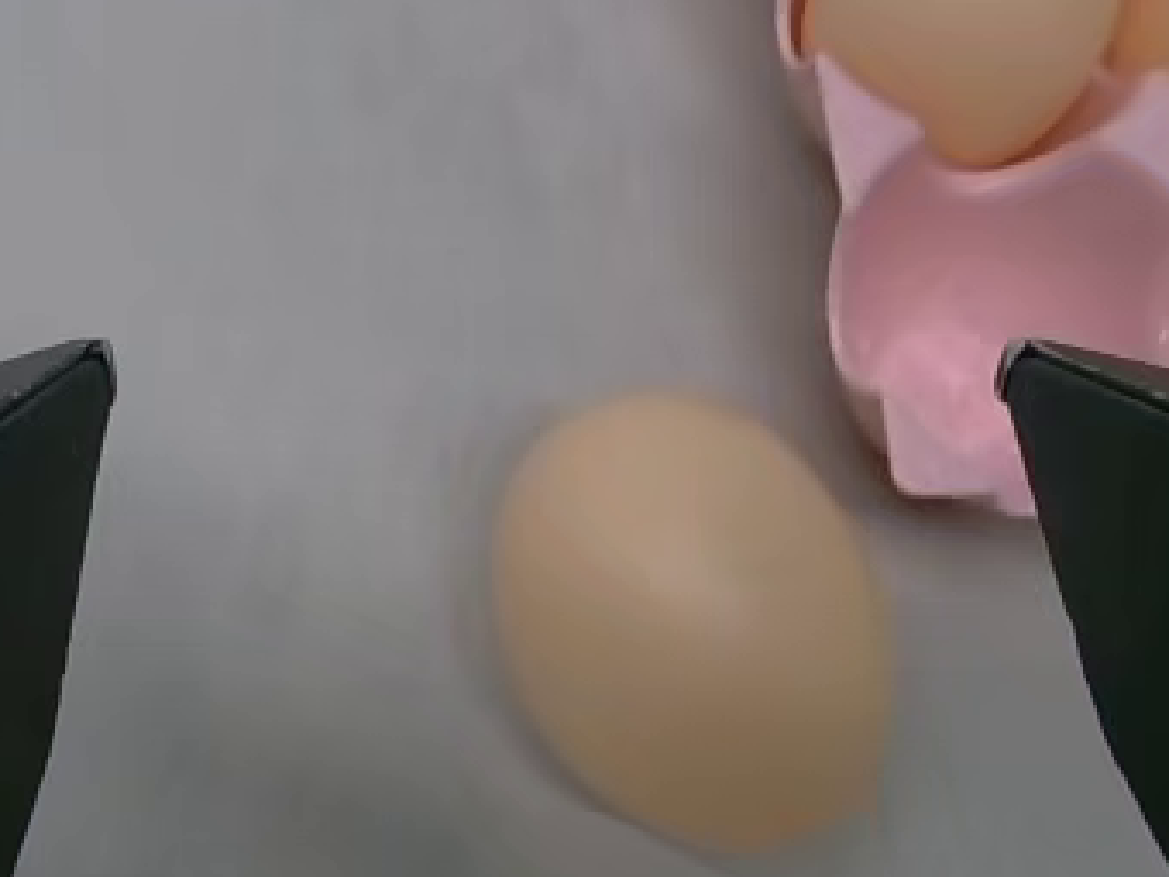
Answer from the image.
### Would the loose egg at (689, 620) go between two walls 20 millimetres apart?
No

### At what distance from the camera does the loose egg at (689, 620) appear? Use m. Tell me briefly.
The camera sees the loose egg at (689, 620) at a depth of 0.138 metres.

